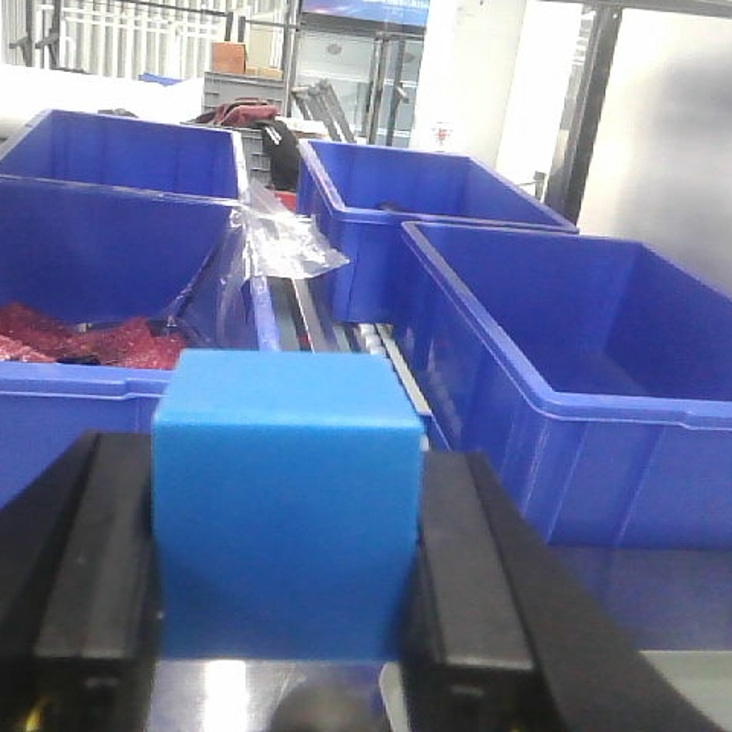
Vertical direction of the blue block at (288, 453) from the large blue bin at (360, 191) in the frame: down
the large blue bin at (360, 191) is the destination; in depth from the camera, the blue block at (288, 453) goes farther
